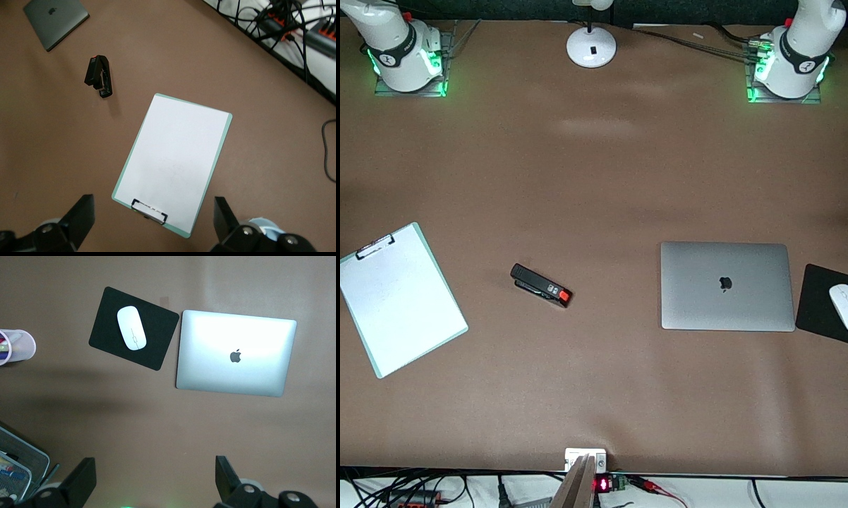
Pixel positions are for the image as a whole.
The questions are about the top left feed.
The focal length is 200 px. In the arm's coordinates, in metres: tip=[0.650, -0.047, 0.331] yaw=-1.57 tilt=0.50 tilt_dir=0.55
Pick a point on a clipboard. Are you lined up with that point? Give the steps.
Clipboard: at (176, 160)
Where the gripper would land: (203, 193)
Error right in the image ≈ -0.063 m
Error up in the image ≈ 0.081 m
Image right, in the arm's axes = (cos(yaw), sin(yaw)) = (cos(-1.57), sin(-1.57)) = (0.001, -1.000)
Image up, in the arm's axes = (-sin(yaw), cos(yaw)) = (1.000, 0.001)
Move = error right · image right + error up · image up = -0.063 · (0.001, -1.000) + 0.081 · (1.000, 0.001) = (0.081, 0.063) m
New position = tip + move = (0.650, -0.047) + (0.081, 0.063) = (0.731, 0.016) m
Length of the move = √(0.081² + 0.063²) = 0.103 m
Lined up (within 0.02 m)? 0.103 ≥ 0.02, so no
